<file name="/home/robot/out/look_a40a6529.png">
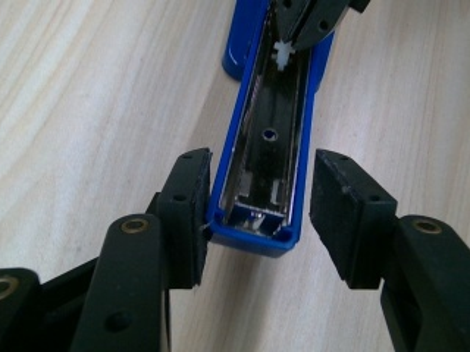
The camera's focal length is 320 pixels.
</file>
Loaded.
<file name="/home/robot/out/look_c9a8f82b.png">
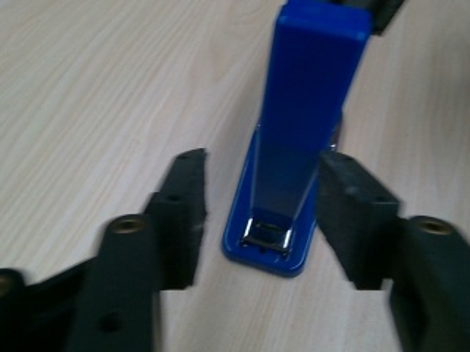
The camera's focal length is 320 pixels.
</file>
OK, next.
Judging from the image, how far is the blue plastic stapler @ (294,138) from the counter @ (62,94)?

Roughly 22.7 cm.

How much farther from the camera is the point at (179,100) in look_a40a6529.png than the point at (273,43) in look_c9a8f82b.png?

6.7 cm.

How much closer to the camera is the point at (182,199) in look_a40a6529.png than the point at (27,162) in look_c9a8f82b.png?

14.4 cm.

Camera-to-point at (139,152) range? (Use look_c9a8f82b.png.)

Roughly 22.4 cm.

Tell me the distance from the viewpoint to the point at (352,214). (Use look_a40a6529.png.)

Roughly 7.5 cm.

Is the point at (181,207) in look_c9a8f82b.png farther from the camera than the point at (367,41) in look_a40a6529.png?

No.

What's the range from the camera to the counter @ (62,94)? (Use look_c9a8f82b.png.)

Roughly 25.4 cm.

